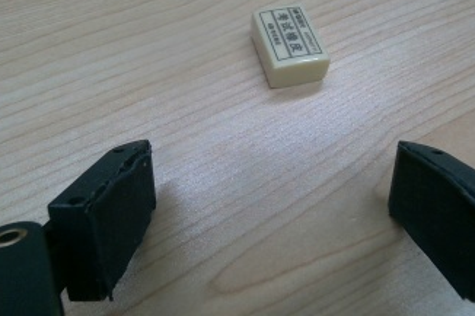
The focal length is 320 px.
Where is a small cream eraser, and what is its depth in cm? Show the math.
Position in the image: (295, 57)
Endpoints: (260, 55), (317, 34)
Apparent size = √((317 - 260)² + (55 - 34)²) = 61 px
Real size ≈ 2.4 cm
Distance from the camera = focal length · real size / apparent size = 320 · 2.4 / 61 = 12.6 cm
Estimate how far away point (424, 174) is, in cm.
7.6
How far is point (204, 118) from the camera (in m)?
0.119
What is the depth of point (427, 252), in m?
0.077
